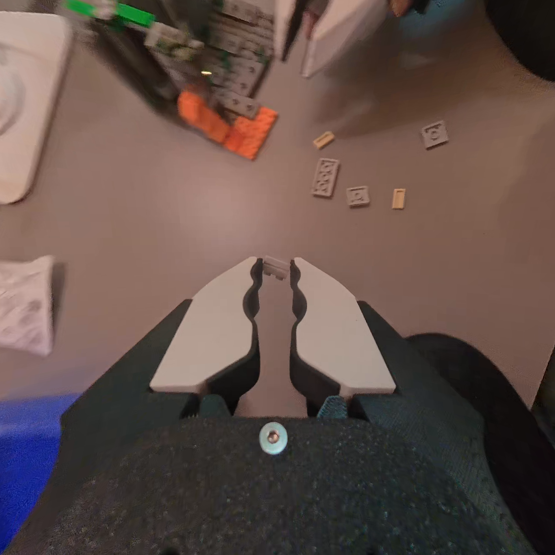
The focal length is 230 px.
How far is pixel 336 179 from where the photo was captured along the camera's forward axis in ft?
0.672

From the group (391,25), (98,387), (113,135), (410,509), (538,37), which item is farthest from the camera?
(113,135)

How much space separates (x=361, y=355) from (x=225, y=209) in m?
0.191

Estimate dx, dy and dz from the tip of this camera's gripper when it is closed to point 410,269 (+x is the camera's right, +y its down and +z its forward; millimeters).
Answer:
(109, 3, 46)

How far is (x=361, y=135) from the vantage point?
0.663ft

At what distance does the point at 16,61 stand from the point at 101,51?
0.725 ft

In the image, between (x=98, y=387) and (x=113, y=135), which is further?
(x=113, y=135)

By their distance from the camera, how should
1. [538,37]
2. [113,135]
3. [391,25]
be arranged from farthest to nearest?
[113,135] → [391,25] → [538,37]

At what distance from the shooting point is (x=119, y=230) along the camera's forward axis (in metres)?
0.244

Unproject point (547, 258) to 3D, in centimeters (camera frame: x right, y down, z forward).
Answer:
(19.9, -1.4, 17.2)

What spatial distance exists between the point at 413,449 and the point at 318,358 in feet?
0.097

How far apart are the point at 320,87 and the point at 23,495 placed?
508 mm

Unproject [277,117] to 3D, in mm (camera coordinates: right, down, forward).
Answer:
(0, -149, 217)

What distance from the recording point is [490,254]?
0.179 m

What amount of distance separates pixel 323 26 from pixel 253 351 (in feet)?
0.631

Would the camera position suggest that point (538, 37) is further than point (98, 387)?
Yes

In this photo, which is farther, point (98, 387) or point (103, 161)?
point (103, 161)

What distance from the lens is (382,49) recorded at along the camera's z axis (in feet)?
0.662

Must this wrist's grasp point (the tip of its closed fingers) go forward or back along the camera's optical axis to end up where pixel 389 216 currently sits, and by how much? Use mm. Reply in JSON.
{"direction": "forward", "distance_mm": 51}

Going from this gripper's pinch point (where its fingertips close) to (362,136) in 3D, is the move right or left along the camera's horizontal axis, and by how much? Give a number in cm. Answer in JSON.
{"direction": "right", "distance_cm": 7.5}

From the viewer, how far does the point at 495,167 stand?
0.181 m

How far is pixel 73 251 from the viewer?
253 millimetres

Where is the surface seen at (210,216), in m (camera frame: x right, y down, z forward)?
(-0.065, -0.059, 0.225)

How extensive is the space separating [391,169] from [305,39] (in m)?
0.150

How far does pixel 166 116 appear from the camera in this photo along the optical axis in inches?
9.39

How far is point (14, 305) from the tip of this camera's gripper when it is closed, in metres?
0.288

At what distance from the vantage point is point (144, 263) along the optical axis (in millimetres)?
237
